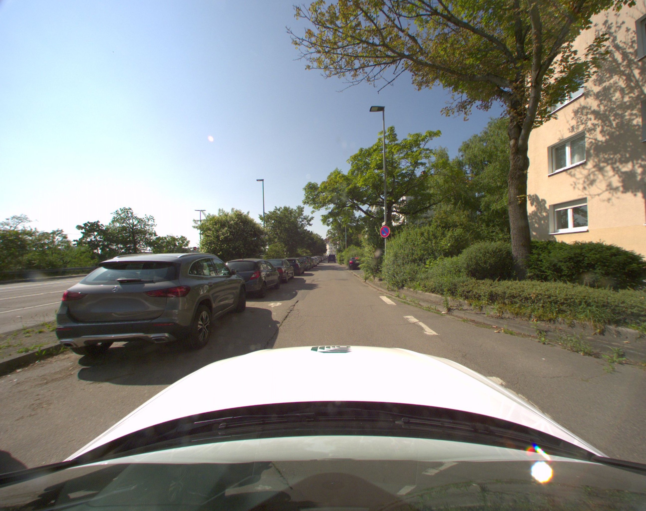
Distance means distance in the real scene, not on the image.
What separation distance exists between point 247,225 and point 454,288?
10.5m

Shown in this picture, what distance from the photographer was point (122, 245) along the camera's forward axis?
39279 millimetres

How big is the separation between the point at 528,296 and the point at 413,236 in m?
5.99

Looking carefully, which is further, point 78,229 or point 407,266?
point 78,229

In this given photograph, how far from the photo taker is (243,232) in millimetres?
12791

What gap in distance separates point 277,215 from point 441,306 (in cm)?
2693

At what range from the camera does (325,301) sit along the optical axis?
27.1 ft

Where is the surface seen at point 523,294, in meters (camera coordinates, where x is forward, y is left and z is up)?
(5.13, -4.15, -0.84)

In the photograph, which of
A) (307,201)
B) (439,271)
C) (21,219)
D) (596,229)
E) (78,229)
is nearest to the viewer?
(439,271)

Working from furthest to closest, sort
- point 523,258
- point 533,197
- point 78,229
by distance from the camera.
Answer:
point 78,229, point 533,197, point 523,258

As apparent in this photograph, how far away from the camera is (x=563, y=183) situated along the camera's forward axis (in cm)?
1076

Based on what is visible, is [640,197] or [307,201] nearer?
[640,197]

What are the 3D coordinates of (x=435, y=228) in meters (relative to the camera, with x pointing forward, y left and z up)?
(10.02, -4.46, 1.04)

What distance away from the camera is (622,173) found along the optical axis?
28.4 feet

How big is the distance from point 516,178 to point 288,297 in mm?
7944

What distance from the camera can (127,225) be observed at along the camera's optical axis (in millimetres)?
40154

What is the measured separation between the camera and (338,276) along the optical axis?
19.0 m

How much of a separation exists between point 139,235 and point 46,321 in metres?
42.1

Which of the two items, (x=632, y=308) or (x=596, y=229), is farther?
(x=596, y=229)

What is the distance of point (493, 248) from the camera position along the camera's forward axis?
6.67 meters

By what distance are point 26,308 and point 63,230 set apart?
38243 mm

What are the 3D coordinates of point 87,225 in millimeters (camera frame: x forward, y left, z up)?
(33940, 33681, 3978)

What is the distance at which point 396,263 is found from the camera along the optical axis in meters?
10.3
